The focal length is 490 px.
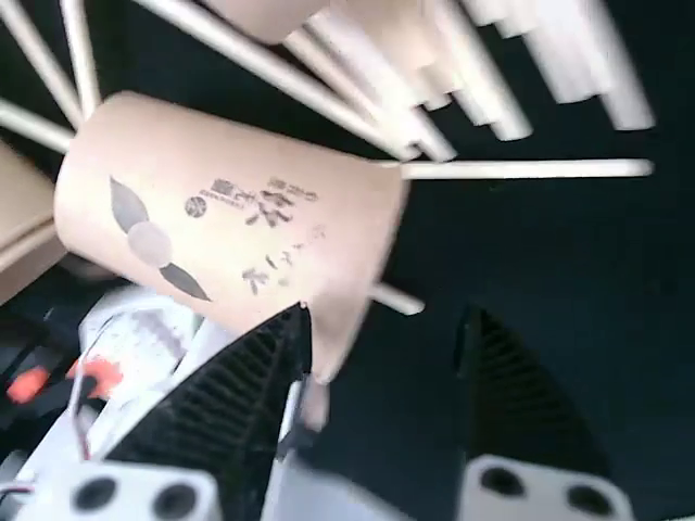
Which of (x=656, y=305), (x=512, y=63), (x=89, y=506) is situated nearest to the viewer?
(x=89, y=506)

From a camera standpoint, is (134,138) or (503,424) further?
(134,138)

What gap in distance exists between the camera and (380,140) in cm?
16.6

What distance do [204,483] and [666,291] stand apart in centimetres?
18.3

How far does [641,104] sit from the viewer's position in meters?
0.150

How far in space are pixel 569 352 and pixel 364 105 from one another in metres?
0.139

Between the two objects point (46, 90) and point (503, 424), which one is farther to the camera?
point (46, 90)

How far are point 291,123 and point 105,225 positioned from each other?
7.0 cm

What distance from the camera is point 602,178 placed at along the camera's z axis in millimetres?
166

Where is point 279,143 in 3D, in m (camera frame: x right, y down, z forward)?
(-0.020, -0.036, 0.159)

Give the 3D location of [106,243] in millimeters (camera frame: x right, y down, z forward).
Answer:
(-78, -3, 165)

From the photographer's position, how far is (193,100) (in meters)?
0.170

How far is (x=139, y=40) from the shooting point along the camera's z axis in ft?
0.531

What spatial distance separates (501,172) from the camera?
0.167m

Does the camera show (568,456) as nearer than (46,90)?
Yes

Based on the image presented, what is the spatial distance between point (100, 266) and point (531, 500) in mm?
204

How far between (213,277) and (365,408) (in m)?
0.138

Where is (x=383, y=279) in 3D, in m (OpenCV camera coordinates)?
(0.018, 0.011, 0.205)

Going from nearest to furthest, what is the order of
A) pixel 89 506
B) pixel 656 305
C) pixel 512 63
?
pixel 89 506 → pixel 512 63 → pixel 656 305

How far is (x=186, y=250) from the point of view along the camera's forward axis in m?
0.155

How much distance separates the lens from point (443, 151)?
0.165 meters

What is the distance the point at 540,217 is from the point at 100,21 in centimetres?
16.3

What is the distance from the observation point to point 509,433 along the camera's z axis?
3.41 inches
